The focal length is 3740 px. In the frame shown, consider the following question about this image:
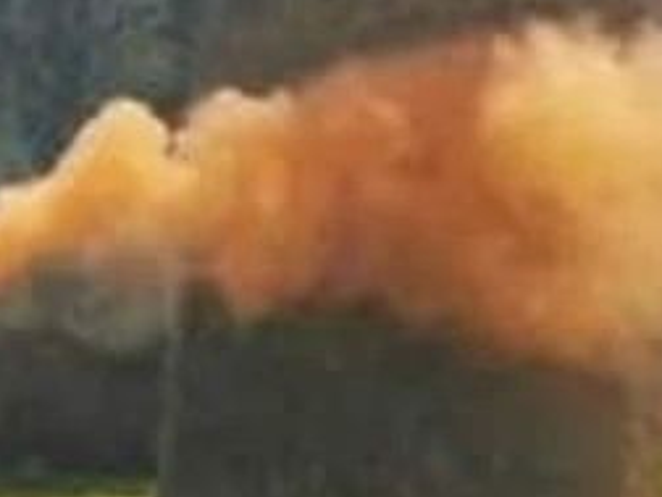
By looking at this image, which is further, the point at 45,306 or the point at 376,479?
the point at 45,306

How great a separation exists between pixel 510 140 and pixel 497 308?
0.63 m

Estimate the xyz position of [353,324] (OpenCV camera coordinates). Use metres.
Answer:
(0.08, 0.29, 14.11)

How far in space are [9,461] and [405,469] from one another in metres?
7.32

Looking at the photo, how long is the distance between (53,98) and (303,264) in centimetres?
913

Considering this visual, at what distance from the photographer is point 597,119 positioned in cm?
1396

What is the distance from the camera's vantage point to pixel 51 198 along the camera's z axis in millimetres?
15318

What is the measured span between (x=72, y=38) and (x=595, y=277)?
31.3ft

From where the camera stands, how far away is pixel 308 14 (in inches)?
568

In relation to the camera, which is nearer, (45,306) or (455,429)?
(455,429)

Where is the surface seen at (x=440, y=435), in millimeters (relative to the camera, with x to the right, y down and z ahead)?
(410, 701, 14085)

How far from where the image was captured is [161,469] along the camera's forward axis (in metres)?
14.8

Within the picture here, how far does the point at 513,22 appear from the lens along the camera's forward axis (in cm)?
1418

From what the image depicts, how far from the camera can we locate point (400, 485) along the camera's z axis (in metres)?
14.2

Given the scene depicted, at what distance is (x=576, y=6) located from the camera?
46.8 feet

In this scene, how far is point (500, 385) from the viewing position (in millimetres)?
14003

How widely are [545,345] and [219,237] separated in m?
1.33

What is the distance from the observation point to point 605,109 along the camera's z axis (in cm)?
1396

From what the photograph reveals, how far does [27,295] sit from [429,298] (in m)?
7.84

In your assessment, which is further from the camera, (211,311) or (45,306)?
(45,306)

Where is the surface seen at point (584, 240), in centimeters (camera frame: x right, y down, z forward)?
(95, -3, 1407)
